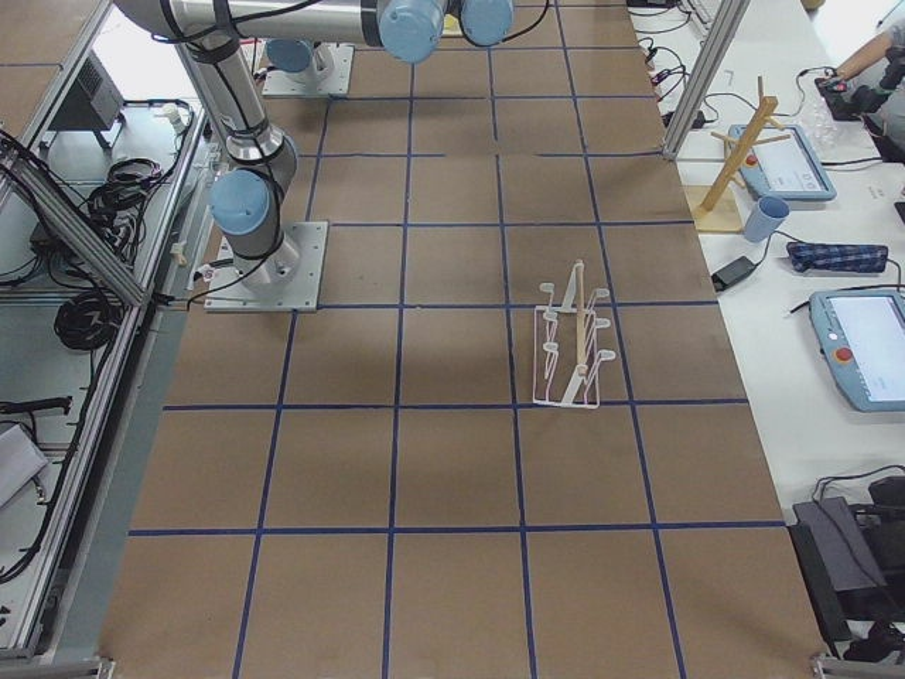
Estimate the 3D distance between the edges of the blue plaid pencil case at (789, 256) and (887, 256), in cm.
23.2
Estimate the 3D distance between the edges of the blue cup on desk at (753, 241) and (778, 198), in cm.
12.0
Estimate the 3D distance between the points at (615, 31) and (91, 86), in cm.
207.4
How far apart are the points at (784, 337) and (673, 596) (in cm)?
68.4
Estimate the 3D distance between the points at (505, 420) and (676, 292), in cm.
50.9
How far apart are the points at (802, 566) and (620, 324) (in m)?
0.544
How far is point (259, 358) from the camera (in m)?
1.120
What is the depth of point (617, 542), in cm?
93.1
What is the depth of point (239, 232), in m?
1.048
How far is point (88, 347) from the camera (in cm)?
186.9
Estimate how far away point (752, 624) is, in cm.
86.7
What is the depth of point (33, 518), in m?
1.586
